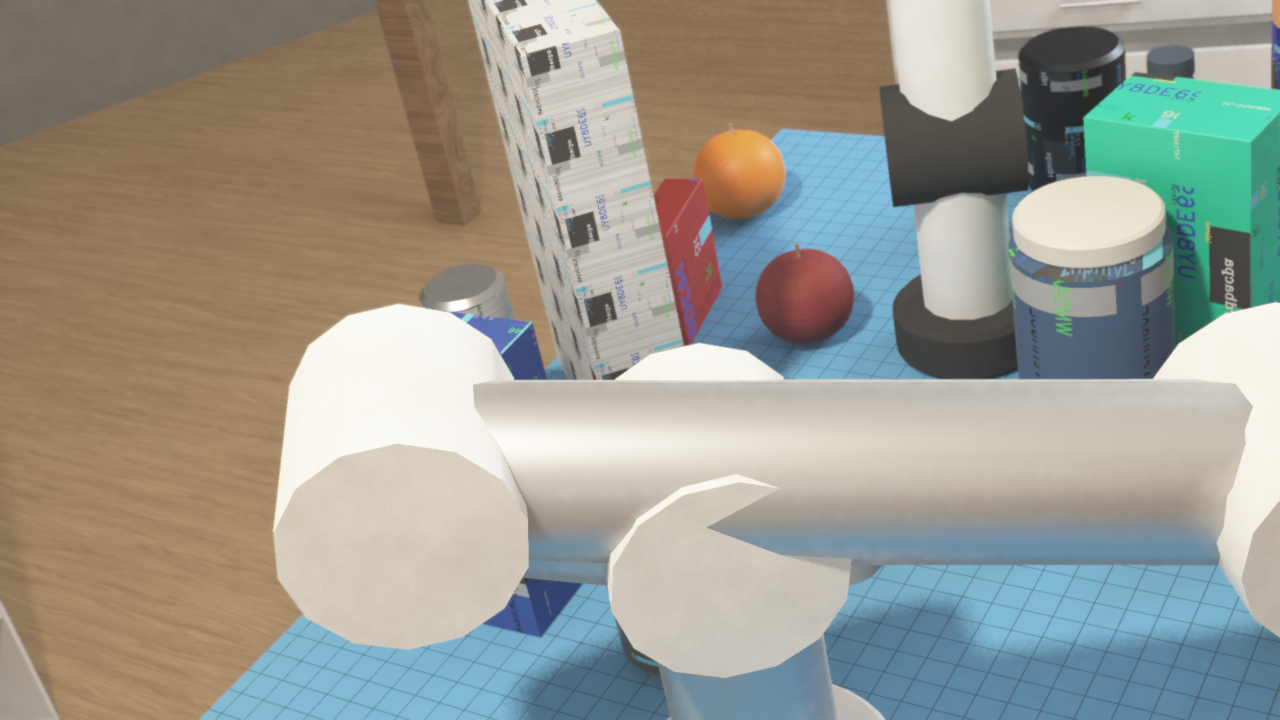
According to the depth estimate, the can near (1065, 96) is 47.4 inches from the camera.
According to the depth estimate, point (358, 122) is 149.1 inches from the camera.
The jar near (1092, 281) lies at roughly 36.3 inches from the camera.
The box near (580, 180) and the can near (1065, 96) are 17.3 inches apart.
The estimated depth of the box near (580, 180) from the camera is 36.6 inches.
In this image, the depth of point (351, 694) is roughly 37.2 inches.
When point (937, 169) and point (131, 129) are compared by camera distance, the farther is point (131, 129).
